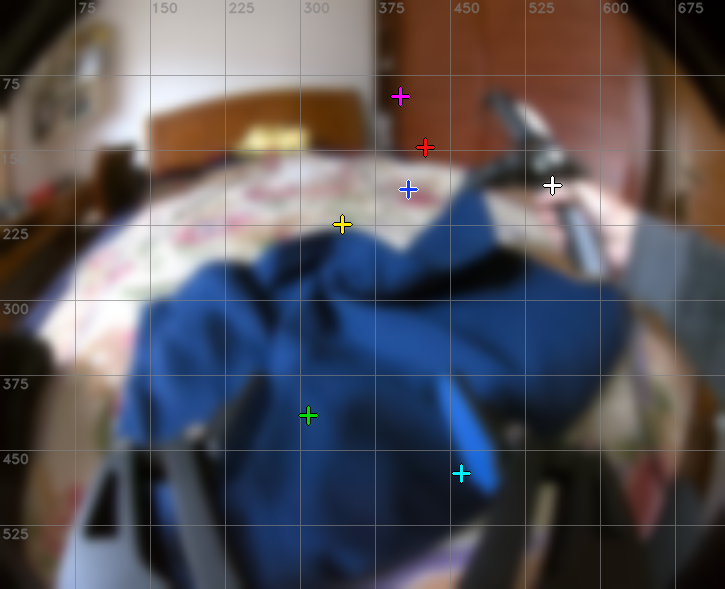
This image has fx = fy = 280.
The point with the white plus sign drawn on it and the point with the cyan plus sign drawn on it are 261 millimeters apart.
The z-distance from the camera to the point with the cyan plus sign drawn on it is 108 millimeters.
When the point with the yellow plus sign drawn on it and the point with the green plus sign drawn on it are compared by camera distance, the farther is the point with the yellow plus sign drawn on it.
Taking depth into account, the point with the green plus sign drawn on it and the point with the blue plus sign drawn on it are 768 millimeters apart.
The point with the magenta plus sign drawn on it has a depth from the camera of 1283 millimeters.
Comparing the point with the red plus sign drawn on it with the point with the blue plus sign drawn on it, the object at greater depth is the point with the red plus sign drawn on it.
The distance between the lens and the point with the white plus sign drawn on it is 205 millimeters.
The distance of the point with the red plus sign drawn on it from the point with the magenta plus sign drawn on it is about 395 millimeters.
